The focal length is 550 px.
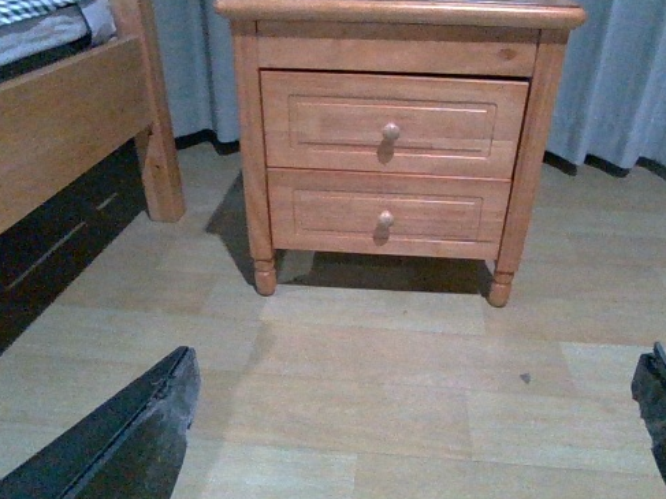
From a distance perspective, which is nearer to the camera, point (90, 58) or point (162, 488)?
point (162, 488)

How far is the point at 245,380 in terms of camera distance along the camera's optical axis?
78.3cm

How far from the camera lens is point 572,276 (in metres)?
1.00

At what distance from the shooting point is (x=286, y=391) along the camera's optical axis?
0.76 m

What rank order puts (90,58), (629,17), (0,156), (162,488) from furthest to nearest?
1. (629,17)
2. (90,58)
3. (0,156)
4. (162,488)

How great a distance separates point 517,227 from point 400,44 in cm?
32.1

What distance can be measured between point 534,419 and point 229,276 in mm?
574

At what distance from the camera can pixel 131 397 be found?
8.4cm

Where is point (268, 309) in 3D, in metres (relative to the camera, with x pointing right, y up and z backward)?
(-0.107, -0.101, -0.925)

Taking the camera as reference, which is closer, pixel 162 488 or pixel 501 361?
pixel 162 488

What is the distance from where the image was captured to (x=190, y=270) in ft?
3.36

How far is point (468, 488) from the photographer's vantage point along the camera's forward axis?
62.4cm

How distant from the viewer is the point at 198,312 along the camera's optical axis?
91.3 centimetres

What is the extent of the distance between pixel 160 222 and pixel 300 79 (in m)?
0.56

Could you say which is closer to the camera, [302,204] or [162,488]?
[162,488]

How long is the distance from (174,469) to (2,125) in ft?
2.31

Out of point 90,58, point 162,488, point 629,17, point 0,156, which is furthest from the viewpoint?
point 629,17

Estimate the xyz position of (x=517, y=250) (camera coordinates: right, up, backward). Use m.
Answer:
(0.287, -0.002, -0.834)

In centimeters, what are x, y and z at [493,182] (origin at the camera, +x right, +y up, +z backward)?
(23.4, 9.8, -78.6)

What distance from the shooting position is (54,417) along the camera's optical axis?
0.72 m

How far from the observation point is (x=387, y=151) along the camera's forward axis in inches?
30.70

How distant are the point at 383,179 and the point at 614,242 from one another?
1.980 ft

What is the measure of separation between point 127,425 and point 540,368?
80.8 centimetres
